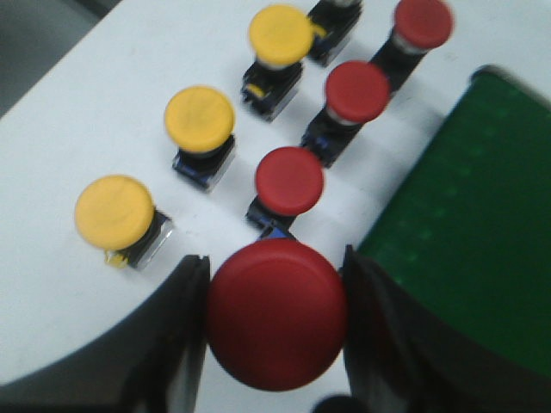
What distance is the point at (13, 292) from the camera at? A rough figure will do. That's 10 in.
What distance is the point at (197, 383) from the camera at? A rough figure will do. That's 4 in.
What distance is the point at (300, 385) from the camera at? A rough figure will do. That's 4 in.
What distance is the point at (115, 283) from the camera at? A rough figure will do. That's 11 in.
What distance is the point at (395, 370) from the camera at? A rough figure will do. That's 3 in.
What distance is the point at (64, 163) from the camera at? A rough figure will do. That's 11 in.
